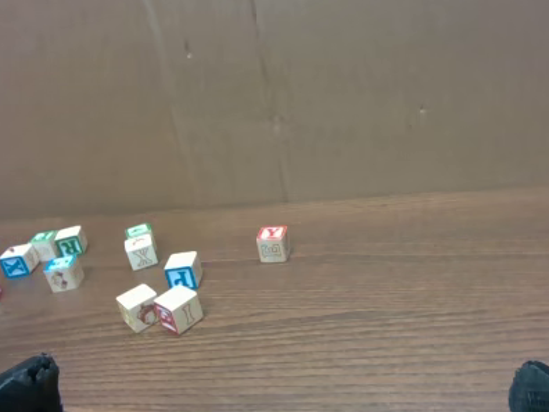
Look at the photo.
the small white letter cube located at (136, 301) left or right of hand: Left
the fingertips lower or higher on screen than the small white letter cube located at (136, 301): Lower
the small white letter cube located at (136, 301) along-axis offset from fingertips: 28.1 cm
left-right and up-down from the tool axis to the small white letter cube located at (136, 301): 15.4 cm to the left, then 17.8 cm down
